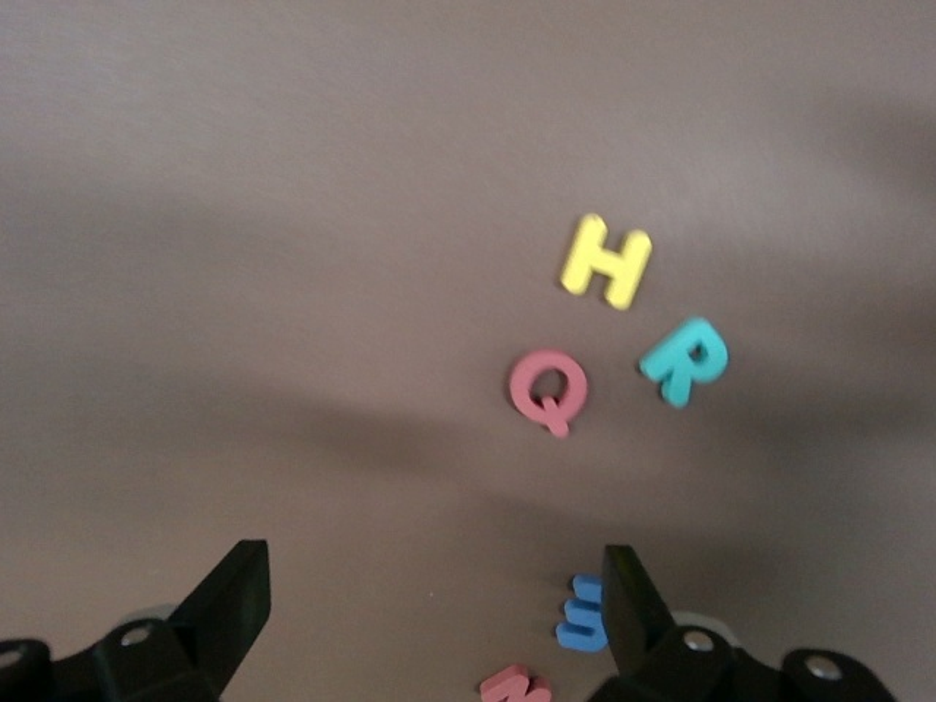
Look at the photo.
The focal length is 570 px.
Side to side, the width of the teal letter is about 1.3 inches.
